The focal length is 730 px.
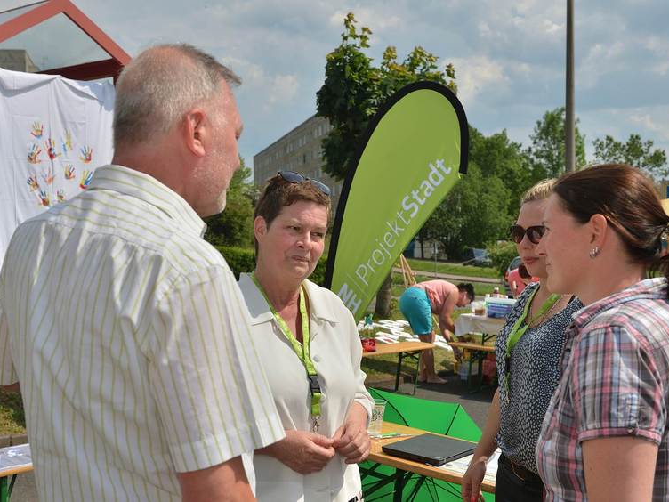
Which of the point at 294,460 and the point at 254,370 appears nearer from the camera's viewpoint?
the point at 254,370

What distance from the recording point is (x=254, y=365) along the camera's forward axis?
1.27 metres

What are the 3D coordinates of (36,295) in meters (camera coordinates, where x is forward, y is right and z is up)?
(1.38, -0.56, -0.08)

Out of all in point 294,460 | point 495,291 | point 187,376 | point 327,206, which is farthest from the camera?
point 495,291

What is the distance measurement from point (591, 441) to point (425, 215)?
4271 millimetres

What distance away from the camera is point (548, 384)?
2454mm

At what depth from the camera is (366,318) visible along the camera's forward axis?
552 inches

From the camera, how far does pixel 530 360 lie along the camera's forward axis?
8.39ft

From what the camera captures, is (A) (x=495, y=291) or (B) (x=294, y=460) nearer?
(B) (x=294, y=460)

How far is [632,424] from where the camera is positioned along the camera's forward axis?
142 centimetres

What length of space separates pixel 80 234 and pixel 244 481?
0.54 m

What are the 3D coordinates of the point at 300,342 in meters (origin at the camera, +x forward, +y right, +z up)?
(2.71, -0.13, -0.34)

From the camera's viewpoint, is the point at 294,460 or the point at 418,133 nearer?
the point at 294,460

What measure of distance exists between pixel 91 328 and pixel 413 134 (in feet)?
15.4

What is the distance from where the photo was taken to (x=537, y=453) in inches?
65.1

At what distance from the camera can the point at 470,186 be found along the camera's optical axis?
2847 inches

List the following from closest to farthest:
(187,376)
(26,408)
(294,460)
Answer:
(187,376) < (26,408) < (294,460)

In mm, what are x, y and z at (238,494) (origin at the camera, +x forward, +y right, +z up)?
(1235, -162, -413)

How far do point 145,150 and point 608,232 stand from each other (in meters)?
1.08

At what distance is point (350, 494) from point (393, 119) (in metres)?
3.68

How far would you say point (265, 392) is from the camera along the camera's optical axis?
127cm

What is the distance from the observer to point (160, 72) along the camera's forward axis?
4.80 feet

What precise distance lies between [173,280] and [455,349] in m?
10.6
